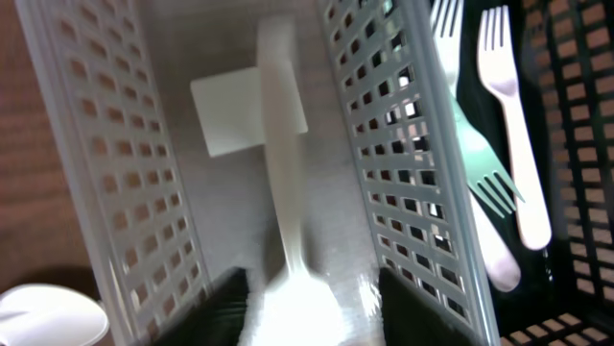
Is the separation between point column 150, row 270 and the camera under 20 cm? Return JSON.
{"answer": true}

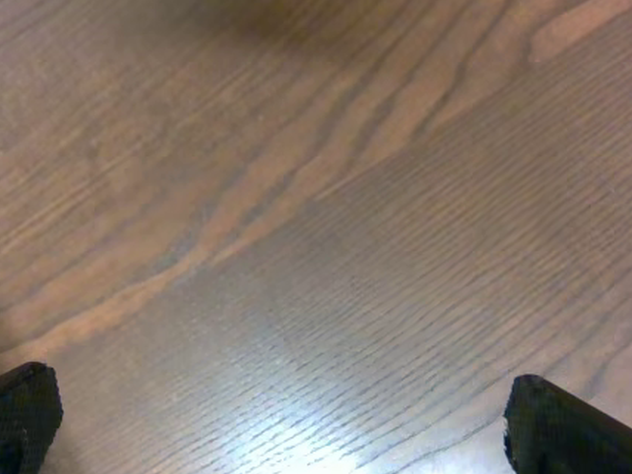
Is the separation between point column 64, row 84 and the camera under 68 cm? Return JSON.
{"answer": true}

